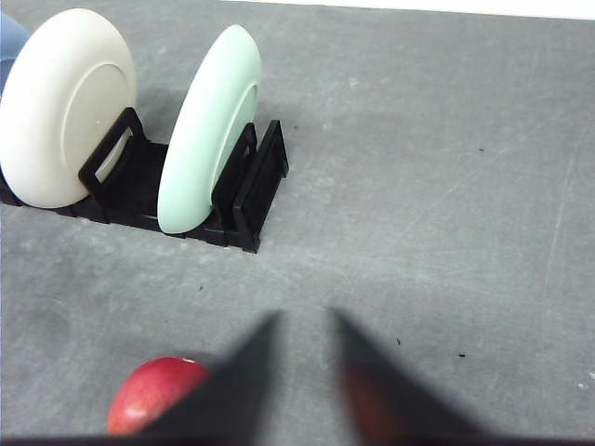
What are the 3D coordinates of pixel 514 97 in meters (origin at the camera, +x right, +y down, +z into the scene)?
(0.265, -0.159, 0.537)

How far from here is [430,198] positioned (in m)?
0.458

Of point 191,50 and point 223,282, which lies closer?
point 223,282

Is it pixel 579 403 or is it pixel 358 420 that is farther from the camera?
pixel 579 403

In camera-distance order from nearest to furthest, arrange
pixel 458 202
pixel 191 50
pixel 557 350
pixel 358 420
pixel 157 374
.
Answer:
pixel 358 420 < pixel 157 374 < pixel 557 350 < pixel 458 202 < pixel 191 50

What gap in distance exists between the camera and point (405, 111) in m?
0.540

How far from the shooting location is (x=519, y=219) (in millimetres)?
433

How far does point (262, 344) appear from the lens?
100 mm

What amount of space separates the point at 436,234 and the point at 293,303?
16.3cm

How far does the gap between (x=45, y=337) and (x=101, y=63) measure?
265mm

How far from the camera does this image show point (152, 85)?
2.034ft

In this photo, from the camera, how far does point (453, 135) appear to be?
50.9 centimetres

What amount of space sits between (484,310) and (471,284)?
27 mm

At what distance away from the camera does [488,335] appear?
369 mm

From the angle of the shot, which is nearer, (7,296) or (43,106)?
(43,106)

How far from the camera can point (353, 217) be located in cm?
45.3

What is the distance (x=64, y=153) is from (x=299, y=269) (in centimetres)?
24.4

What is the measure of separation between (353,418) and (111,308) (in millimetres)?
389

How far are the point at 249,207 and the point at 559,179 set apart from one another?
0.334 meters

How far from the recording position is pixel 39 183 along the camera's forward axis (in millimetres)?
382

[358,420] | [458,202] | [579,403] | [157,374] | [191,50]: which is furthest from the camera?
[191,50]

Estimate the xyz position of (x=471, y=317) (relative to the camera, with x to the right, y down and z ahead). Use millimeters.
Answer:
(149, 86, 380)

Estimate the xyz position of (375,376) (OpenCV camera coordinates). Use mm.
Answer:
(14, 31, 85)
